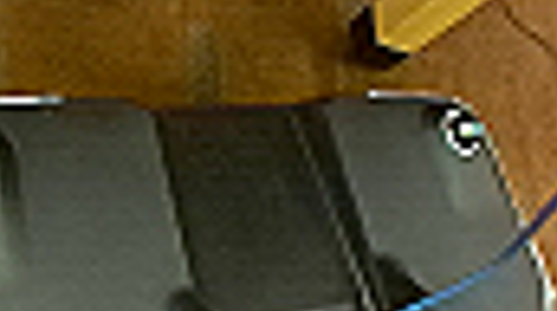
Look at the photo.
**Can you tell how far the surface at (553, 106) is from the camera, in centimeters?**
131.3 centimeters

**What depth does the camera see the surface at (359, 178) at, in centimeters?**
60.7 centimeters

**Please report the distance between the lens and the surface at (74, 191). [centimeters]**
46.9 centimeters

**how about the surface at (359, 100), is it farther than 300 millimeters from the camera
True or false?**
true

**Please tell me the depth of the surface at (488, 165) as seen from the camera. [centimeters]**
70.9 centimeters

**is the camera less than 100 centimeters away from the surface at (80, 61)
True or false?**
true

